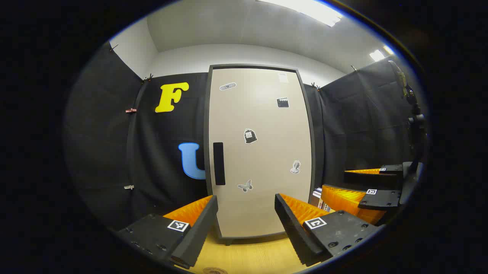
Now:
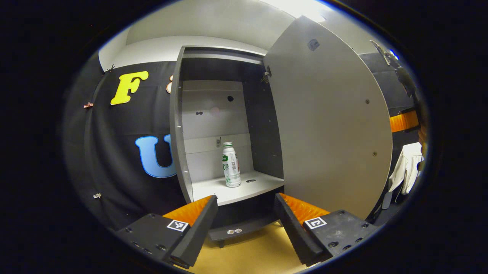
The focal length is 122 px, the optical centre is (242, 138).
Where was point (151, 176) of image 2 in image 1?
[189, 177]
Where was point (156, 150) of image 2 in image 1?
[197, 155]
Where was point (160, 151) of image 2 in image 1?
[200, 156]
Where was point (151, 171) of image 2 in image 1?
[189, 172]
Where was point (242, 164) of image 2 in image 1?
hidden
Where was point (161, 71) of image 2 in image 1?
[200, 83]
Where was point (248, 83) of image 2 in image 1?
hidden
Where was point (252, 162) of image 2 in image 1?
hidden
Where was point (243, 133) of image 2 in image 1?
hidden
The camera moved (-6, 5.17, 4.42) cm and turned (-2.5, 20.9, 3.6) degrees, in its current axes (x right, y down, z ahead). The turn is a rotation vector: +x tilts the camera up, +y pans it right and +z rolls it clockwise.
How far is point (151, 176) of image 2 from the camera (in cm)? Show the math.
Same point in image 1: (189, 177)
Lens distortion: too large to triangulate
Depth by eye ≈ 59.5 cm
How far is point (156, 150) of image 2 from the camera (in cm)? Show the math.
Same point in image 1: (197, 155)
Lens distortion: too large to triangulate
Depth by eye ≈ 63.7 cm
